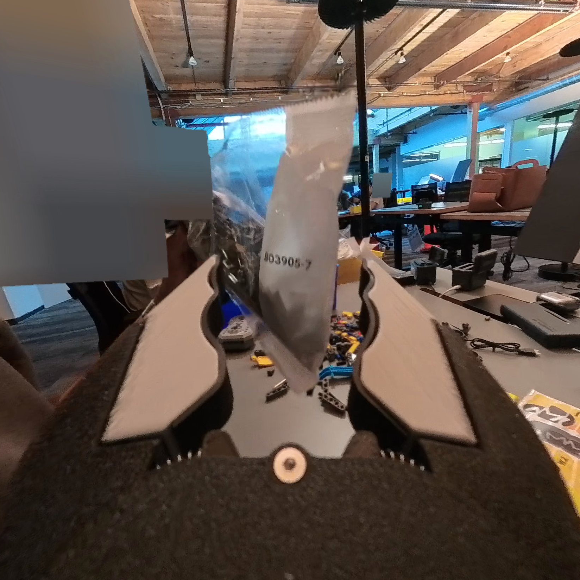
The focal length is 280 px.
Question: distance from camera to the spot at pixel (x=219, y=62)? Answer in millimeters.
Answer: 4778

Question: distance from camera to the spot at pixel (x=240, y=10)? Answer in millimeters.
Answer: 3265

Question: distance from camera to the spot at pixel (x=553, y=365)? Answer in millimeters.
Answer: 370

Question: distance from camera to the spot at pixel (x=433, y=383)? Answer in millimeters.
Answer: 71

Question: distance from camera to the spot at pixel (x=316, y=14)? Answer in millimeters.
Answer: 3875

